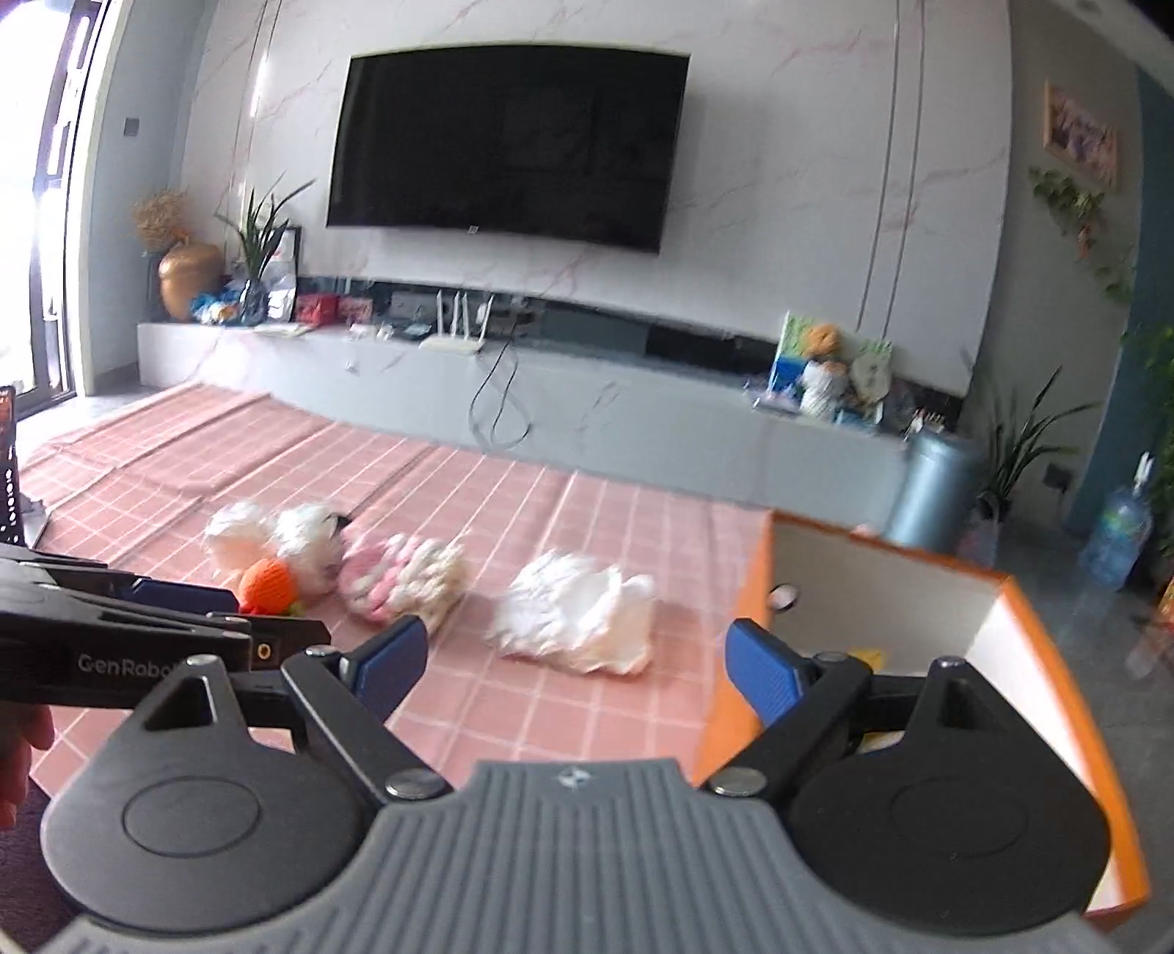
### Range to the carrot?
33 cm

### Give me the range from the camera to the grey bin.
131 cm

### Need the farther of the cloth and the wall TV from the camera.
the wall TV

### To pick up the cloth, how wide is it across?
11 cm

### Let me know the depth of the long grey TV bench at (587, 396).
162 cm

